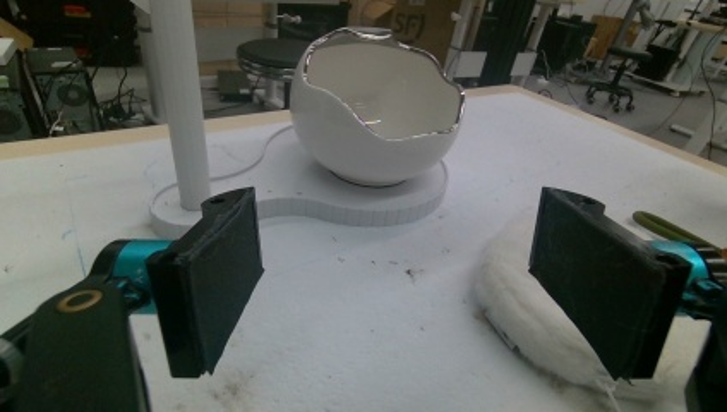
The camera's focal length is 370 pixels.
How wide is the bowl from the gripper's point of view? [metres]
0.125
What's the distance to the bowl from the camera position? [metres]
0.337
